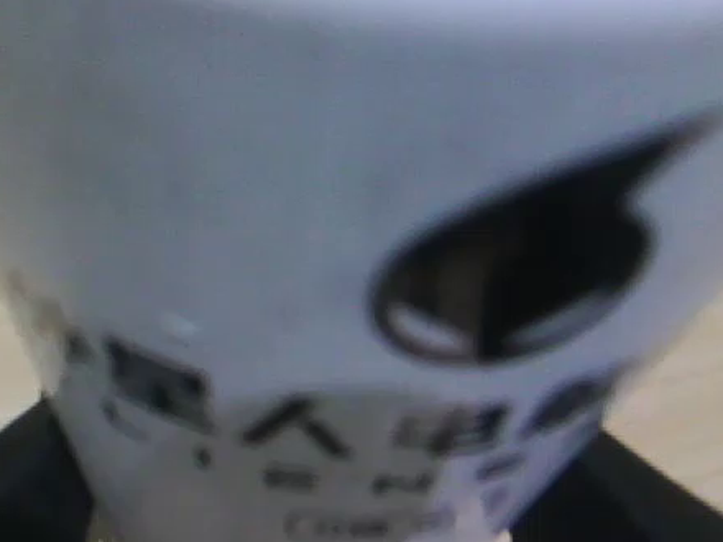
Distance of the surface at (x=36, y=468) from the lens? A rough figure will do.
4 inches
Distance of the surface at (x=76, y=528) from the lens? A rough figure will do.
4 inches
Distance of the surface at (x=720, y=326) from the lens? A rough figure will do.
8 inches
